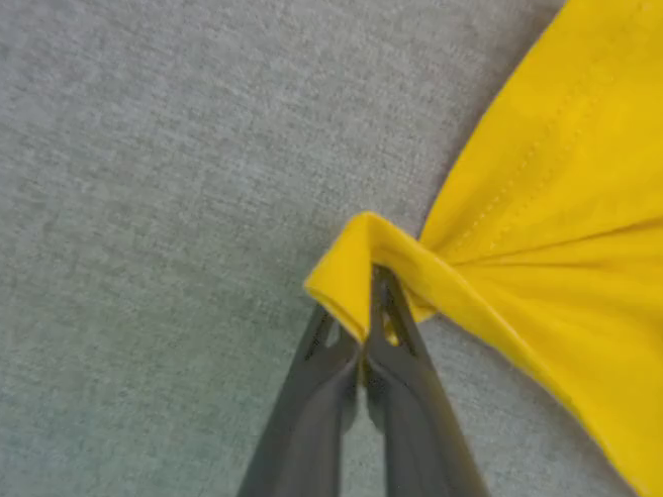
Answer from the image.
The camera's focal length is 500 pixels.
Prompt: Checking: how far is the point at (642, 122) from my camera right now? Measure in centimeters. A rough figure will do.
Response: approx. 11 cm

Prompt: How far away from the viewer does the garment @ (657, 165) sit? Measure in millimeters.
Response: approx. 115 mm

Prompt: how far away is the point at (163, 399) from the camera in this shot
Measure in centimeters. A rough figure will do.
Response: approx. 10 cm

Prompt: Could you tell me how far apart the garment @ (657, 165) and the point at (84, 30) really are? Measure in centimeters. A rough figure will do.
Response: approx. 13 cm

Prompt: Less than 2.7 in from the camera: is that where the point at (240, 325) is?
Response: no

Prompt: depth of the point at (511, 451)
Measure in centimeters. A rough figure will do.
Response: approx. 12 cm

